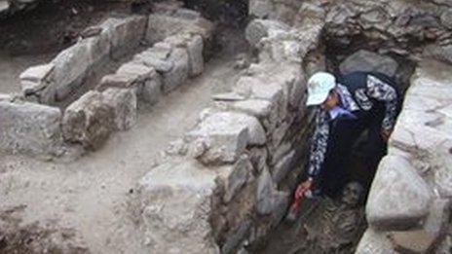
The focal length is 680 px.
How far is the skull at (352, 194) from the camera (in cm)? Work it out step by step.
Edges: (353, 181), (353, 207)
Real span ≈ 24.1 cm
Span in pixels = 207 − 181 = 26 px
Depth = focal length × real span ÷ span in pixels = 680 × 24.1 ÷ 26 = 630.3 cm
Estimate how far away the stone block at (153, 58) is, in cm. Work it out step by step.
Edges: (134, 59), (170, 61)
Real span ≈ 35.1 cm
Span in pixels = √((170 − 134)² + (61 − 59)²) = 36 px
Depth = focal length × real span ÷ span in pixels = 680 × 35.1 ÷ 36 = 663.0 cm
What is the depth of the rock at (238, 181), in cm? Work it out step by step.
Edges: (247, 157), (223, 202)
Real span ≈ 37.8 cm
Span in pixels = √((247 − 223)² + (202 − 157)²) = 51 px
Depth = focal length × real span ÷ span in pixels = 680 × 37.8 ÷ 51 = 504.0 cm
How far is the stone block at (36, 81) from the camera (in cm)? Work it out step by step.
Edges: (19, 76), (53, 68)
Real span ≈ 31.6 cm
Span in pixels = √((53 − 19)² + (76 − 68)²) = 35 px
Depth = focal length × real span ÷ span in pixels = 680 × 31.6 ÷ 35 = 613.9 cm
